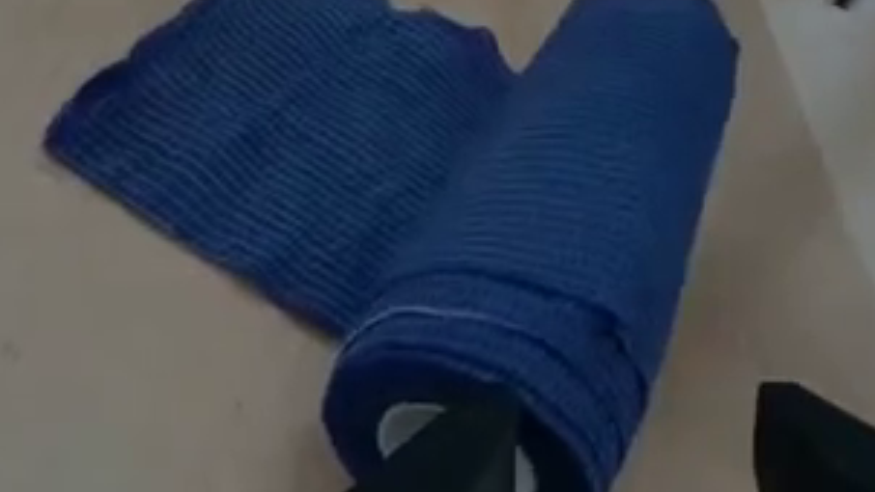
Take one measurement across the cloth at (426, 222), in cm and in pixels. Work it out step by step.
True size ≈ 10.3 cm
Edges: (53, 125), (678, 288)
Apparent size = √((678 − 53)² + (288 − 125)²) = 646 px
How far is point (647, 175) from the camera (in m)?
0.139
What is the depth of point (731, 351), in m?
0.184
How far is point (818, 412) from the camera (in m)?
0.093
